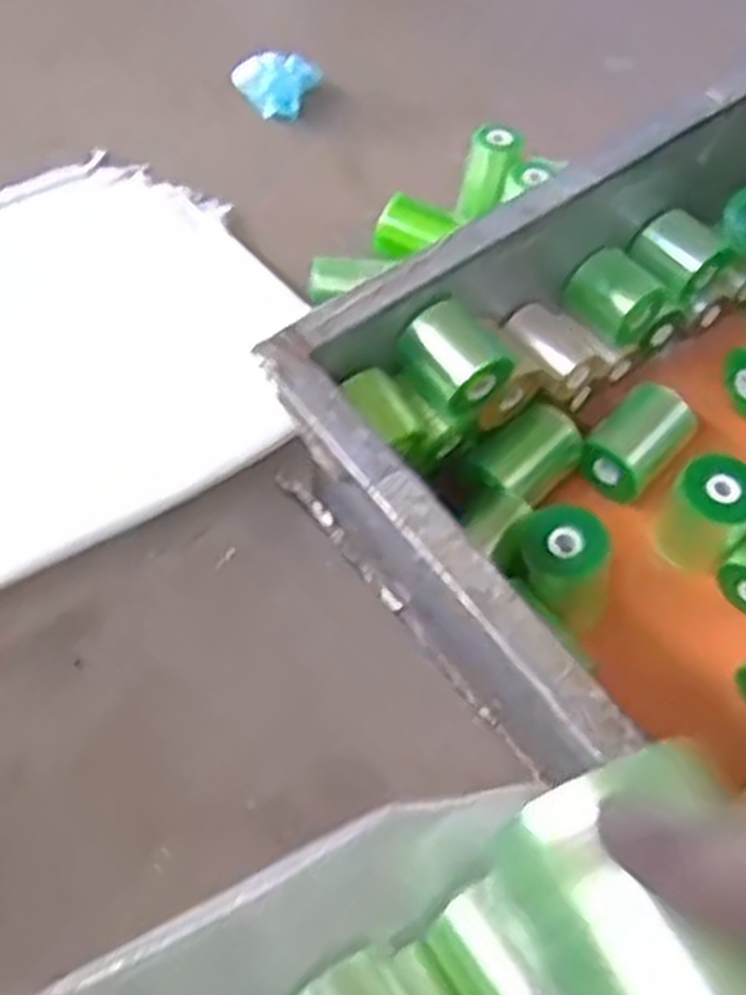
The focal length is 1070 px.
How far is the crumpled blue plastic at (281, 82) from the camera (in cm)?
123.8
